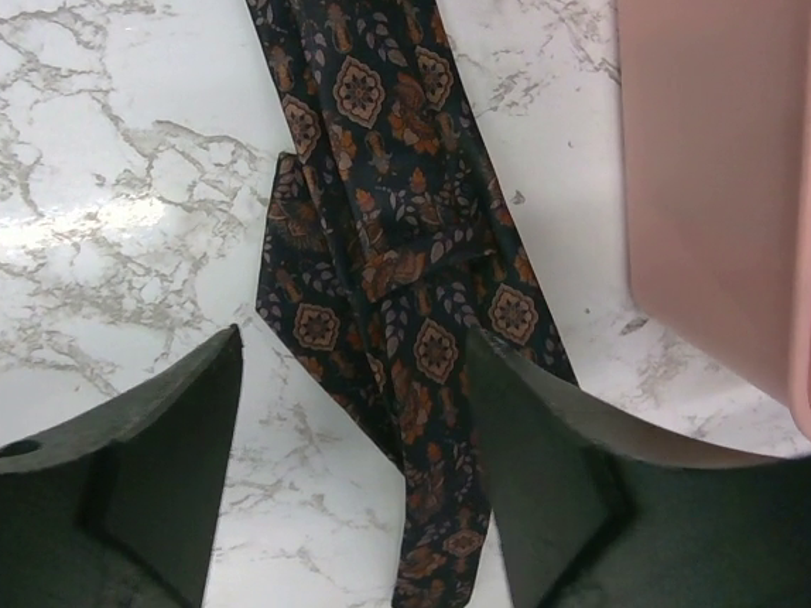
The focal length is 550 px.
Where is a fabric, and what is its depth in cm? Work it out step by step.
Position in the image: (393, 250)
Edges: (258, 298), (507, 209)
Size in pixels = sqrt((507 - 258)^2 + (298 - 209)^2) = 264 px
Physical size ≈ 9.0 cm
Distance = focal length * physical size / size in pixels = 550 * 9.0 / 264 = 18.8 cm
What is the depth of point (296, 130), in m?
0.18
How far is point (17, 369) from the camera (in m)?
0.19
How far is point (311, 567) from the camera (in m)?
0.23
